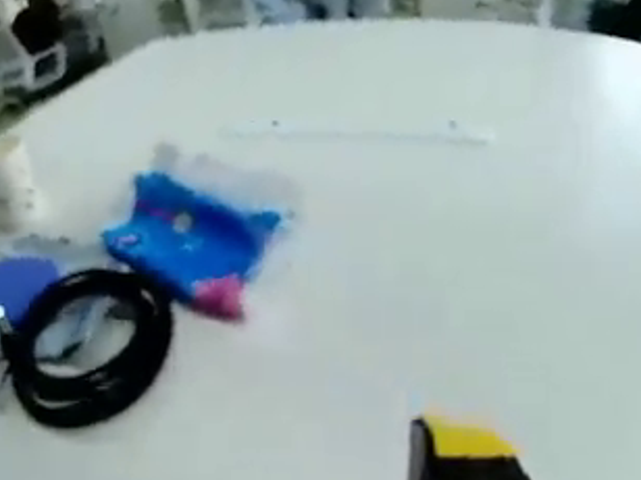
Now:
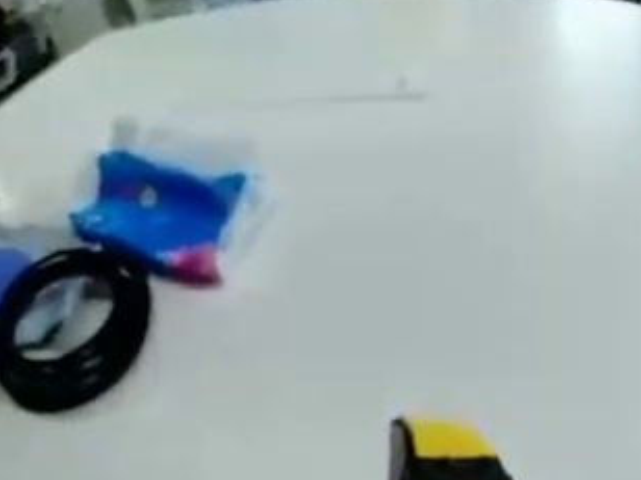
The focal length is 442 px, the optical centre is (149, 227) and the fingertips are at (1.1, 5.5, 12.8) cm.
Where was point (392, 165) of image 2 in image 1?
[429, 209]
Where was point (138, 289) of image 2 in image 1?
[161, 315]
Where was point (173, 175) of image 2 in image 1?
[210, 205]
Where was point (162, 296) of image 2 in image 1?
[185, 323]
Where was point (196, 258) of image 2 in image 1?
[221, 291]
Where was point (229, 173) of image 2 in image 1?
[264, 211]
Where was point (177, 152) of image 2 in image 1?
[215, 183]
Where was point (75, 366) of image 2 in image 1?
[91, 387]
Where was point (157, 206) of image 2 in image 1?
[190, 233]
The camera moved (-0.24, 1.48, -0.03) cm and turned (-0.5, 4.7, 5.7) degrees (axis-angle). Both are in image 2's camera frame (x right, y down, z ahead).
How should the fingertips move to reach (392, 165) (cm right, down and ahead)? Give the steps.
Match in image 1: (429, 209)
Lens distortion: too large to triangulate
Depth ≈ 29.7 cm
Right of the camera ≈ 18.4 cm
Down from the camera ≈ -4.8 cm
From the fingertips = (right, down, depth) - fingertips = (18.4, -4.8, 29.7) - (1.1, 5.5, 12.8) = (17.3, -10.3, 16.9) cm
Is that point where the fingertips would close? no
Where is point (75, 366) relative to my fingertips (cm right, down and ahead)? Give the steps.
Match in image 1: (91, 387)
Lens distortion: too large to triangulate
Depth ≈ 23.0 cm
Right of the camera ≈ -4.0 cm
Down from the camera ≈ 7.6 cm
From the fingertips = (right, down, depth) - fingertips = (-4.0, 7.6, 23.0) - (1.1, 5.5, 12.8) = (-5.1, 2.1, 10.2) cm
Is that point where the fingertips would close? no
